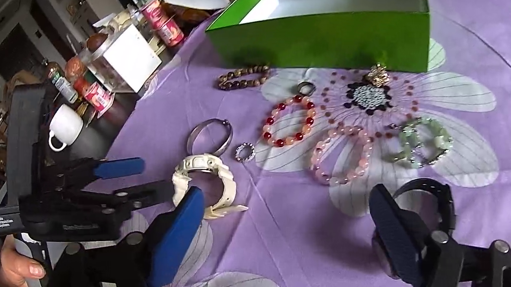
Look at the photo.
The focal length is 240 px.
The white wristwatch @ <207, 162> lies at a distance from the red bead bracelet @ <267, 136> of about 0.065 meters.
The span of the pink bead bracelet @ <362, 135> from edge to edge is 0.049 meters.
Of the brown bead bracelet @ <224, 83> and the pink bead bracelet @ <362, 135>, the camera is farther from the brown bead bracelet.
